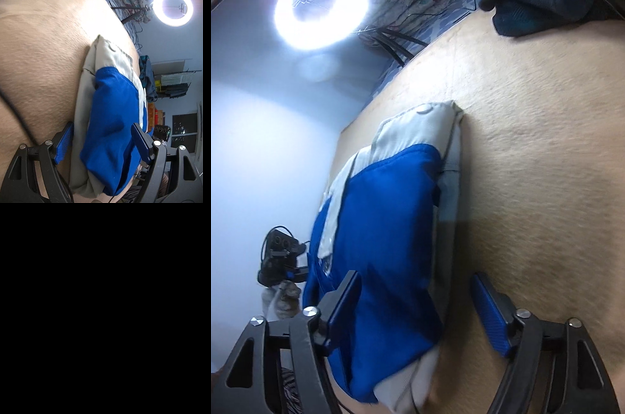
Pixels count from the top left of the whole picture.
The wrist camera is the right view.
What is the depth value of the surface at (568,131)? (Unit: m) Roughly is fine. 0.08 meters
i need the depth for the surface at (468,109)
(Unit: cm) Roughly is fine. 16 centimeters
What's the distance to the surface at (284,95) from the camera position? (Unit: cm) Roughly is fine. 51 centimeters
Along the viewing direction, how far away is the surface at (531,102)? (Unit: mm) 102 millimeters
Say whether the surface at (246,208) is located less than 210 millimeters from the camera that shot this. no
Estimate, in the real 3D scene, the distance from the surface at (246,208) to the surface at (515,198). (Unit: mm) 668 millimeters
